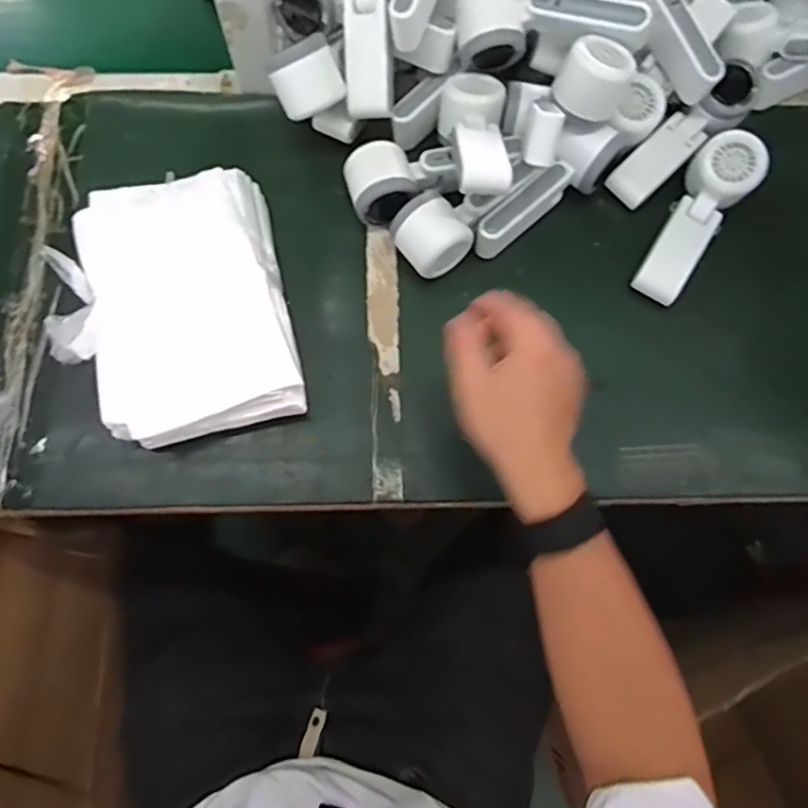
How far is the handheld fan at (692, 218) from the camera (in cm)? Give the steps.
Edge pixels: (752, 133), (637, 291)
True span ≈ 17.9 cm
Apparent span = √((752 − 637)² + (291 − 133)²) = 195 px
Focal length ≈ 610 px
Distance from the camera = focal length × true span / apparent span = 610 × 17.9 / 195 = 56.0 cm
